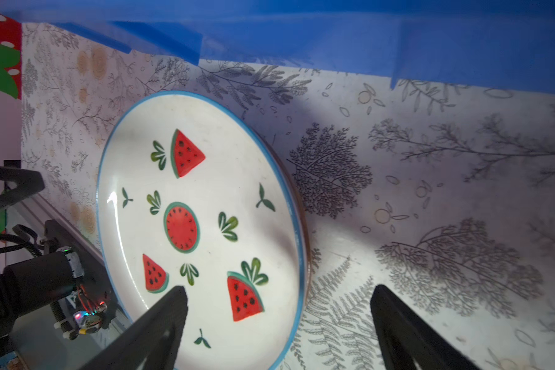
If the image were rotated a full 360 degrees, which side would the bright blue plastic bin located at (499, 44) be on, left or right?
Right.
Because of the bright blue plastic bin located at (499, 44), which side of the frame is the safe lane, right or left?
Left.
